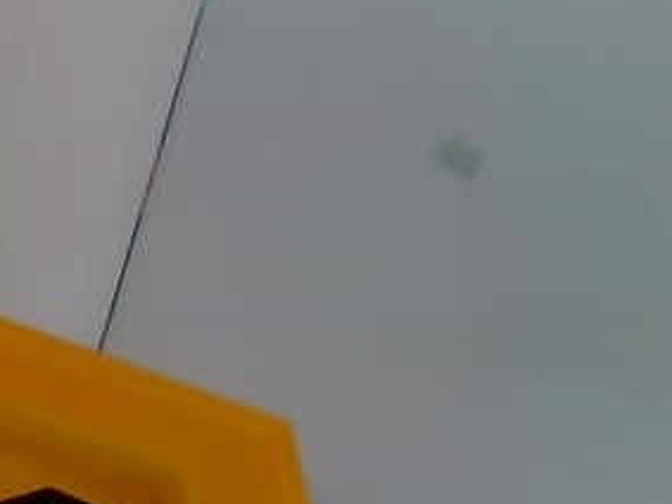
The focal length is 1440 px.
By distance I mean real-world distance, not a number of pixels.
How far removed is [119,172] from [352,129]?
153mm

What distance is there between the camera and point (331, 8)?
3.102ft

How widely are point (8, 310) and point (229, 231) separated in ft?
0.558

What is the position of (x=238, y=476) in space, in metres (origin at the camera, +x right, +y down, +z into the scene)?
(-0.043, 0.100, 0.646)

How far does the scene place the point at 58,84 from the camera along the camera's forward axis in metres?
0.824

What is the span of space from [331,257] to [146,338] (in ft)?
0.466

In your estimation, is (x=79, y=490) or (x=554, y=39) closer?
(x=79, y=490)

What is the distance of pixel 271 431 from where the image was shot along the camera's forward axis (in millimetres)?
644

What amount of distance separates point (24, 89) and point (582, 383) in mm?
384

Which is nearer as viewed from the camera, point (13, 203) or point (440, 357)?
point (13, 203)

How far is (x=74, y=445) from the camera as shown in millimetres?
529

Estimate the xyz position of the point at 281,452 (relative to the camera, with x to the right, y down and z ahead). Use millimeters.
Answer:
(-24, 90, 644)

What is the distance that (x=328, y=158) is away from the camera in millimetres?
948

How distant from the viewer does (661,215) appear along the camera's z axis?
0.892 meters

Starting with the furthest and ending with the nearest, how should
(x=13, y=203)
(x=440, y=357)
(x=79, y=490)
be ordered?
(x=440, y=357)
(x=13, y=203)
(x=79, y=490)

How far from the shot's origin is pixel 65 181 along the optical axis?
86.9 centimetres

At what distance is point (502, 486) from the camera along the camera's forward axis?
920 millimetres

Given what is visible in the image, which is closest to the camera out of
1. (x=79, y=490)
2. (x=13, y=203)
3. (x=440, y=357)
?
(x=79, y=490)

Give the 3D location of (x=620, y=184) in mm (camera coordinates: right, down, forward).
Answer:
(177, -42, 898)

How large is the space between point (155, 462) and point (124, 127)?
1.426ft

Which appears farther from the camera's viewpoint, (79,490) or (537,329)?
(537,329)

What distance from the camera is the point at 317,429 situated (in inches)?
37.47

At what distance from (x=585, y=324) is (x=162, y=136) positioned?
1.011 feet
